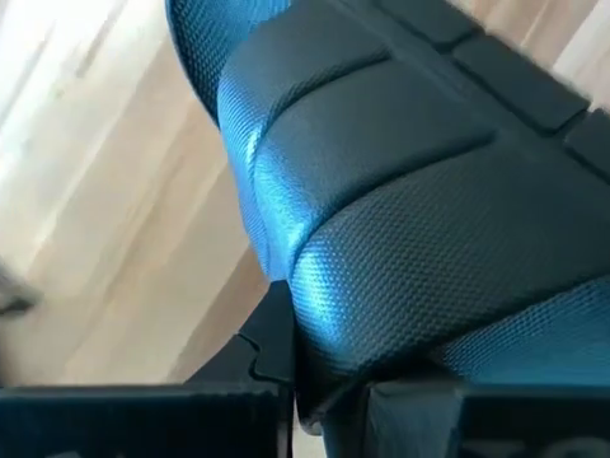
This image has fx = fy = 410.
more distant of the textured sole at (421,229) / the point at (270,132)	point at (270,132)
Euclidean the point at (458,335)–the point at (364,220) (inches)	1
the point at (597,167) camera range (inches)	3
Distance (the point at (219,312), the point at (597,167)) (inches)	8
the point at (219,312)-the point at (404,291) closer to camera	point at (404,291)
the point at (364,220) distance to camera (inches)	3
